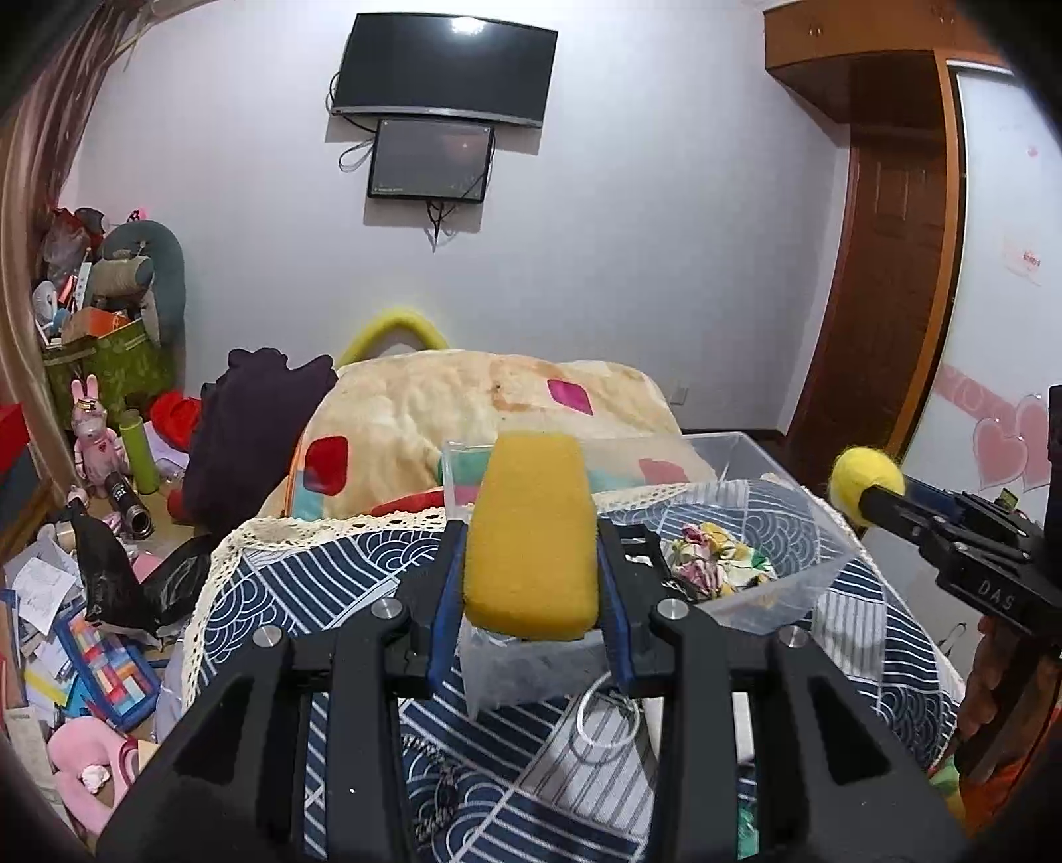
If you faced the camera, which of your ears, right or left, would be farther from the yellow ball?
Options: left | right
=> right
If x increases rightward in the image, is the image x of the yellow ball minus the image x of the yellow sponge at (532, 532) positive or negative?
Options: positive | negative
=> positive
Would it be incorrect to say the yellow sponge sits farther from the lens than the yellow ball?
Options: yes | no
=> yes
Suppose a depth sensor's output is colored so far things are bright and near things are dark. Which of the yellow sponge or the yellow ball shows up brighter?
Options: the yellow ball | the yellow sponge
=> the yellow ball
